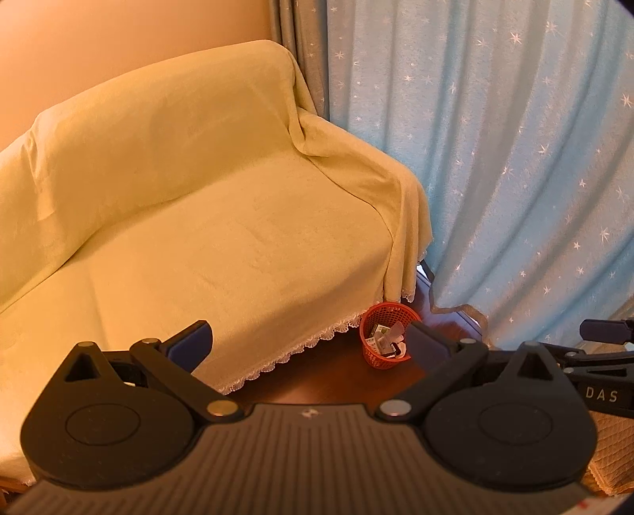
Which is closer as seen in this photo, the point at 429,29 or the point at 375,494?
the point at 375,494

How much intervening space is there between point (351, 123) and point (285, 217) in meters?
0.411

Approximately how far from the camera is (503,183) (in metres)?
0.573

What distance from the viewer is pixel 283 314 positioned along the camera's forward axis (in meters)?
0.696

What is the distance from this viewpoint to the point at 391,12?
570mm

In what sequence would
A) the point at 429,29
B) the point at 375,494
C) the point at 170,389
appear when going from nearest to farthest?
the point at 375,494 → the point at 170,389 → the point at 429,29

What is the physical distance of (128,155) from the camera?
2.253 feet

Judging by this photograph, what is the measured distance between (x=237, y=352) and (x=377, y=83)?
855 mm

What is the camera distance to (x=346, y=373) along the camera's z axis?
0.945 metres

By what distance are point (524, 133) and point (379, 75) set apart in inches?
18.43

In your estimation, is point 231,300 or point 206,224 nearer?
point 231,300

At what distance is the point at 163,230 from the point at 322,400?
72.8 centimetres

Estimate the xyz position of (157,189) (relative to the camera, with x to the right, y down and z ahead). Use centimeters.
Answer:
(-47.7, -21.7, 81.5)

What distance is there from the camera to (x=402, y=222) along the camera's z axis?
0.785 meters

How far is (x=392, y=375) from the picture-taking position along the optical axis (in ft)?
3.065

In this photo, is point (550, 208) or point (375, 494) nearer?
point (375, 494)

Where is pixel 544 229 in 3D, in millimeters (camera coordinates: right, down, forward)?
(629, -81, 614)

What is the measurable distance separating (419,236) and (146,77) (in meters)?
0.945

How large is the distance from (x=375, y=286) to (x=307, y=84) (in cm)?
76.2

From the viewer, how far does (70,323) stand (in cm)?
59.8

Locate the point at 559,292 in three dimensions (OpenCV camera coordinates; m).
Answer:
(0.690, 0.090, 0.603)

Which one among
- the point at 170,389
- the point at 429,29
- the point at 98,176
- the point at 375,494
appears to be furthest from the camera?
the point at 98,176

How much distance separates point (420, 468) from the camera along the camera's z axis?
0.043 meters
